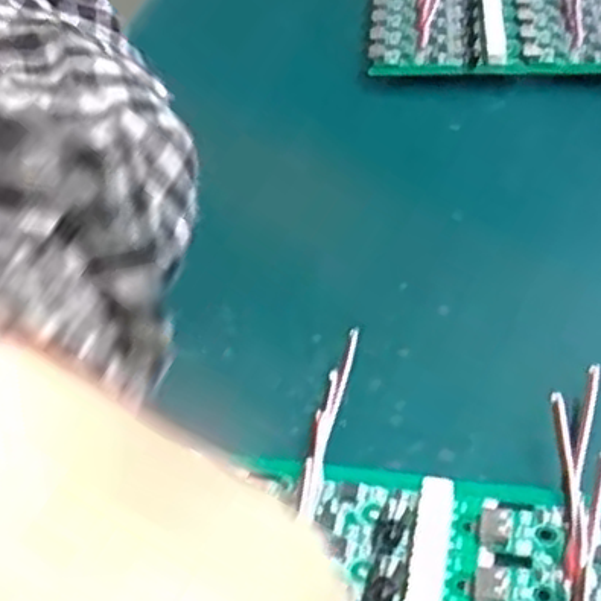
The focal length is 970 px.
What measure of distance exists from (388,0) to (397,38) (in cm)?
3.6

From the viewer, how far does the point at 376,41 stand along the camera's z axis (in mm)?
402

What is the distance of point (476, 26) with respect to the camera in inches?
15.77

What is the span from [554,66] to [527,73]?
0.037ft

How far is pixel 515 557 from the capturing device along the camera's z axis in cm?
22.7

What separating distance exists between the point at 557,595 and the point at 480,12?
26.8 centimetres

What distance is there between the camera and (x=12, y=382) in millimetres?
150

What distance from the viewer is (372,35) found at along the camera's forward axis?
0.410 meters

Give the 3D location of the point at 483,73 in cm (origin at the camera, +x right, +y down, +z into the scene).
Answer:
(7.4, -9.2, 38.7)

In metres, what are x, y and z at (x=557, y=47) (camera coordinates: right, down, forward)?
(0.106, -0.104, 0.390)

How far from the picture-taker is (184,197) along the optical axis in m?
0.234

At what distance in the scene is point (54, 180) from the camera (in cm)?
17.8

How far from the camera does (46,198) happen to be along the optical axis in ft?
0.585

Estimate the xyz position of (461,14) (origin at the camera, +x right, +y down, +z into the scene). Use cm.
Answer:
(7.0, -12.5, 41.5)

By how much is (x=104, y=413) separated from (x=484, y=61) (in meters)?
0.277

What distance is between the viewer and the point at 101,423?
0.504 feet
